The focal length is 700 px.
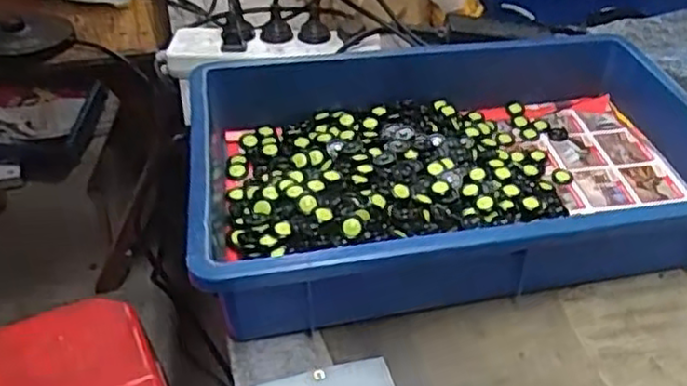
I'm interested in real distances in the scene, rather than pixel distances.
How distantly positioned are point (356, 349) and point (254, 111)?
27.6 cm

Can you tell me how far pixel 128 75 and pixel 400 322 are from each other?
707mm

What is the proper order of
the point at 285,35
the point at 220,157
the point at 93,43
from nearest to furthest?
the point at 220,157 < the point at 285,35 < the point at 93,43

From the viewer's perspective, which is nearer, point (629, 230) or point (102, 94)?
point (629, 230)

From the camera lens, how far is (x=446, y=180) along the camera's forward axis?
0.572 m

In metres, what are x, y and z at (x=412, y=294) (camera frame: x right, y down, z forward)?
(0.049, 0.070, 0.480)

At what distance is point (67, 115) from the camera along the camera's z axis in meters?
1.706

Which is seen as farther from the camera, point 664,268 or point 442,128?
point 442,128

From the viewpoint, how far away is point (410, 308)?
19.40 inches

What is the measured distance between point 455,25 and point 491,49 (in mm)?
130

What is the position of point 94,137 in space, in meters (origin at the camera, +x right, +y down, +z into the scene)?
(-0.550, -0.128, 1.690)

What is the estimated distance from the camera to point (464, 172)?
0.583 meters

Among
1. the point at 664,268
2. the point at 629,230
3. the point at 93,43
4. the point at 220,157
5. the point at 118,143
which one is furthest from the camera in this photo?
the point at 118,143

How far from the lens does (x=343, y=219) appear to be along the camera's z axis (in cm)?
52.8

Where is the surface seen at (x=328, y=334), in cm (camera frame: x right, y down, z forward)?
(-0.8, 9.8, 49.4)

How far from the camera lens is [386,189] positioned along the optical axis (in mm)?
566

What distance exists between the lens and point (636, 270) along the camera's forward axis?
513mm

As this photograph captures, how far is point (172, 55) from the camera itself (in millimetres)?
752

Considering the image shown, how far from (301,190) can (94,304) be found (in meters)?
0.282

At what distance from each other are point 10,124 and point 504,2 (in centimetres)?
125.7

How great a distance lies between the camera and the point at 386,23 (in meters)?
0.801

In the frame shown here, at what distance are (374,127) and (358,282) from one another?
22.1 cm

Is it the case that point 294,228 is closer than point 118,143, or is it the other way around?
point 294,228
